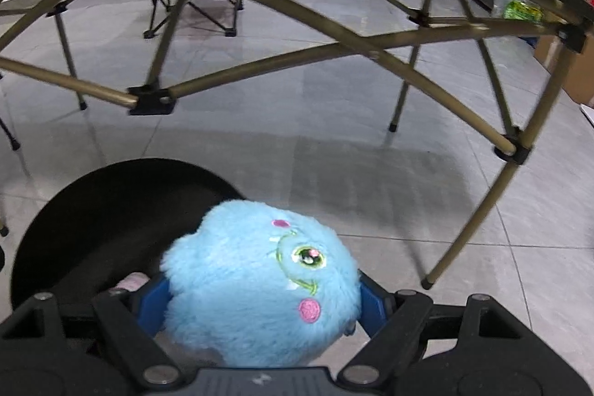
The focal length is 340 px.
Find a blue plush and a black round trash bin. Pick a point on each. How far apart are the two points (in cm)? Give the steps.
Blue plush: pixel (265, 282), depth: about 11.1 cm
Black round trash bin: pixel (113, 224), depth: about 34.6 cm
Gap in the image plane: about 16.5 cm
Depth gap = 34.6 - 11.1 = 23.5 cm
Straight-line distance = sqrt(gap in the image plane^2 + depth gap^2) = sqrt(16.5^2 + 23.5^2) = 28.7 cm
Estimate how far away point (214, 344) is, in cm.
10.4
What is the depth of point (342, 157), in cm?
72.3
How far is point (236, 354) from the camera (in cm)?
10.2
